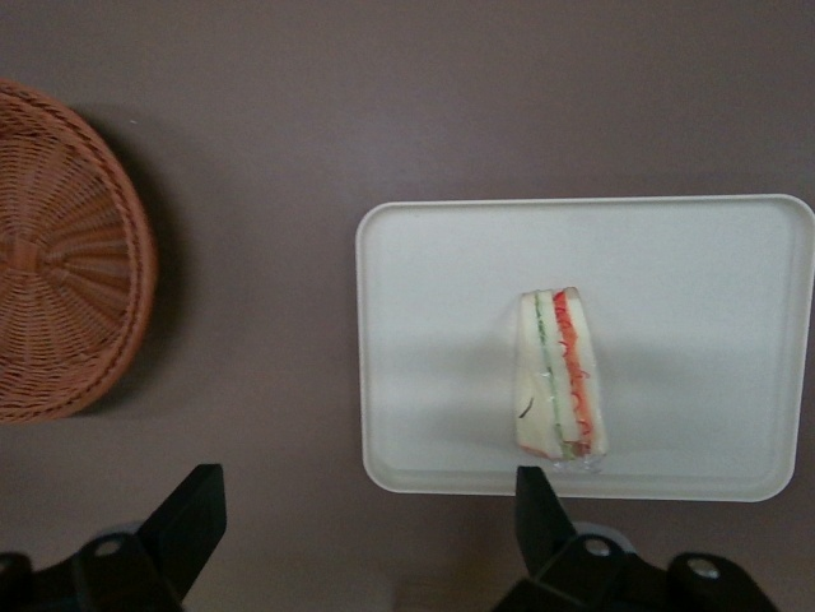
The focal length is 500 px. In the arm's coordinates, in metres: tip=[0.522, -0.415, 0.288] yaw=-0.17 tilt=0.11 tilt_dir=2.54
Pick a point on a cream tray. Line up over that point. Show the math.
Cream tray: pixel (433, 319)
Going straight down, the gripper lands at: (428, 332)
Offset right in the picture ≈ 0.005 m
Offset up in the picture ≈ 0.012 m
Picture right, in the arm's axes = (cos(yaw), sin(yaw)) = (cos(-0.17), sin(-0.17)) = (0.986, -0.169)
Picture up, in the arm's axes = (-sin(yaw), cos(yaw)) = (0.169, 0.986)
Move = offset right * picture right + offset up * picture up = 0.005 * (0.986, -0.169) + 0.012 * (0.169, 0.986) = (0.007, 0.011) m
New position = tip + move = (0.522, -0.415) + (0.007, 0.011) = (0.529, -0.404) m
Distance to move = sqrt(0.007^2 + 0.011^2) = 0.013 m
Lined up before moving (within 0.02 m)? 0.013 < 0.02, so yes
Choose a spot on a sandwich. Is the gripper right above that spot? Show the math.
Sandwich: pixel (560, 376)
Going straight down, the gripper lands at: (428, 332)
Offset right in the picture ≈ 0.113 m
Offset up in the picture ≈ -0.034 m
Picture right, in the arm's axes = (cos(yaw), sin(yaw)) = (cos(-0.17), sin(-0.17)) = (0.986, -0.169)
Picture up, in the arm's axes = (-sin(yaw), cos(yaw)) = (0.169, 0.986)
Move = offset right * picture right + offset up * picture up = 0.113 * (0.986, -0.169) + (-0.034) * (0.169, 0.986) = (0.106, -0.053) m
New position = tip + move = (0.522, -0.415) + (0.106, -0.053) = (0.628, -0.468) m
Distance to move = sqrt(0.106^2 + (-0.053)^2) = 0.119 m
Lined up (within 0.02 m)? 0.119 >= 0.02, so no
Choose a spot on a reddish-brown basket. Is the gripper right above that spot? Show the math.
Reddish-brown basket: pixel (64, 306)
Going straight down, the gripper lands at: (428, 332)
Offset right in the picture ≈ -0.344 m
Offset up in the picture ≈ 0.024 m
Picture right, in the arm's axes = (cos(yaw), sin(yaw)) = (cos(-0.17), sin(-0.17)) = (0.986, -0.169)
Picture up, in the arm's axes = (-sin(yaw), cos(yaw)) = (0.169, 0.986)
Move = offset right * picture right + offset up * picture up = -0.344 * (0.986, -0.169) + 0.024 * (0.169, 0.986) = (-0.335, 0.082) m
New position = tip + move = (0.522, -0.415) + (-0.335, 0.082) = (0.187, -0.333) m
Distance to move = sqrt((-0.335)^2 + 0.082^2) = 0.345 m
Lined up (within 0.02 m)? 0.345 >= 0.02, so no
